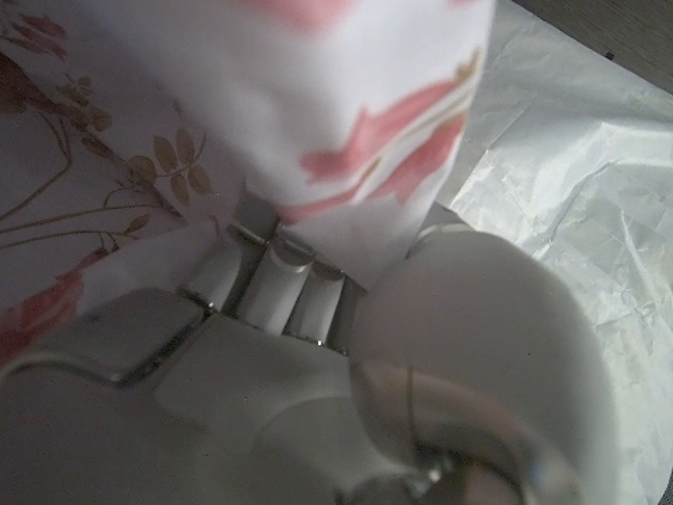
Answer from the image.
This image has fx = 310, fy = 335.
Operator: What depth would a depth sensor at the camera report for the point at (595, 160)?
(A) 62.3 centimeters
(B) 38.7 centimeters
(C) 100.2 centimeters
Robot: (A) 62.3 centimeters
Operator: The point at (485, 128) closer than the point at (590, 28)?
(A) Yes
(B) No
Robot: (A) Yes
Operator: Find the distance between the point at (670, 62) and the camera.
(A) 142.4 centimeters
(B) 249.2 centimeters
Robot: (A) 142.4 centimeters
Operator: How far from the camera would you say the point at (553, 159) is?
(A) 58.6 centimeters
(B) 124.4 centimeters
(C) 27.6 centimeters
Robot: (A) 58.6 centimeters
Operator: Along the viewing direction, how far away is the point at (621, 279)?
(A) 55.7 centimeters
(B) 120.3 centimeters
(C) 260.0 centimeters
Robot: (A) 55.7 centimeters
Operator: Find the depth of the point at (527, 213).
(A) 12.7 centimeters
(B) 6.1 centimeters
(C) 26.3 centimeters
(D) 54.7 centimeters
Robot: (D) 54.7 centimeters
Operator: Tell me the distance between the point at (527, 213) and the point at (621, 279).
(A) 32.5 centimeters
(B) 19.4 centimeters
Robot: (B) 19.4 centimeters
